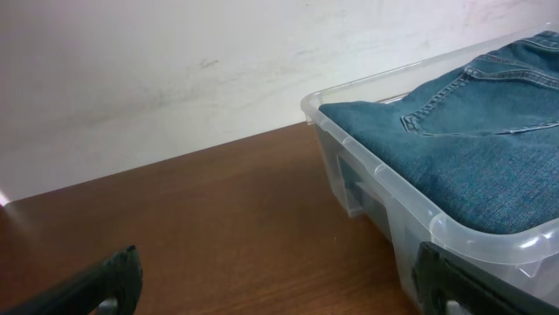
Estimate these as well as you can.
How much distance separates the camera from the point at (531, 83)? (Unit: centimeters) around 29.1 cm
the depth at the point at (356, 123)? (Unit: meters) around 0.276 m
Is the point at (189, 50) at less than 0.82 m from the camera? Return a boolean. true
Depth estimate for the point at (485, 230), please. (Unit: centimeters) around 16.5 cm
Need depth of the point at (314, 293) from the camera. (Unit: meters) around 0.277 m
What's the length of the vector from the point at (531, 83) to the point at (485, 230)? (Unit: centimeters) around 22.4 cm
